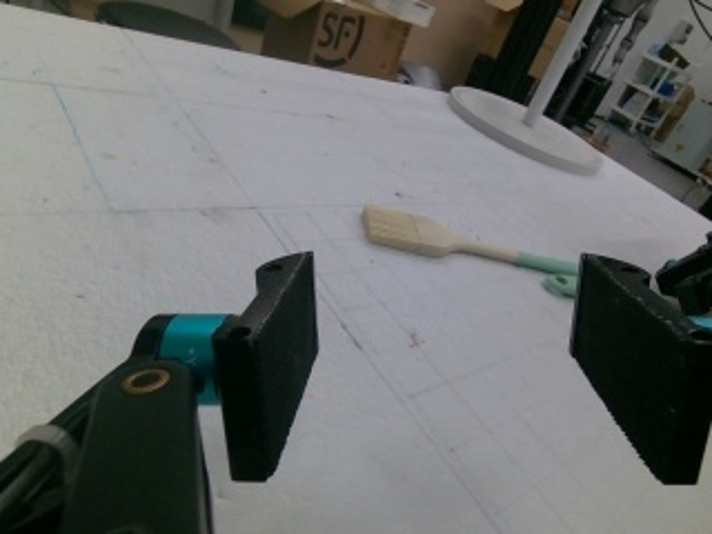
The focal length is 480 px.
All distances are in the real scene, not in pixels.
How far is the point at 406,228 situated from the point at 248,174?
0.092 metres

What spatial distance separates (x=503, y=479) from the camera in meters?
0.160

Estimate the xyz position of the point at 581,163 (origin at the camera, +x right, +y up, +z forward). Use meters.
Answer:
(0.256, 0.117, 0.524)

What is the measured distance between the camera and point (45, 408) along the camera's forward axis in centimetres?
13.5

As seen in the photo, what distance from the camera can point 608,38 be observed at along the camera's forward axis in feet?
10.292

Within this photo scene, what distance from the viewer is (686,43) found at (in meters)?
3.521

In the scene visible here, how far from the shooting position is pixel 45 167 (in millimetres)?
219

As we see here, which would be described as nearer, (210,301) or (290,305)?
(290,305)

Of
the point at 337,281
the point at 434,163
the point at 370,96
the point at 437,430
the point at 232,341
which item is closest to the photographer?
the point at 232,341

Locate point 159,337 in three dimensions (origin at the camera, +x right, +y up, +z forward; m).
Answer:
(-0.030, -0.011, 0.077)

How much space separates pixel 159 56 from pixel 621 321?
38.8 cm

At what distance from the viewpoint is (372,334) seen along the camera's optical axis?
198 millimetres

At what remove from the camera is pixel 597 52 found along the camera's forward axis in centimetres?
307.8

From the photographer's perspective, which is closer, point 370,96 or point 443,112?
point 370,96

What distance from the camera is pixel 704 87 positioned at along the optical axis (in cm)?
349.8

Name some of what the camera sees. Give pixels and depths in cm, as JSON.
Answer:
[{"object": "brush", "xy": [408, 230], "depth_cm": 26.6}]

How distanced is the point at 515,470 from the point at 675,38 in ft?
15.019

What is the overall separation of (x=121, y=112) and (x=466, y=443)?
9.97 inches
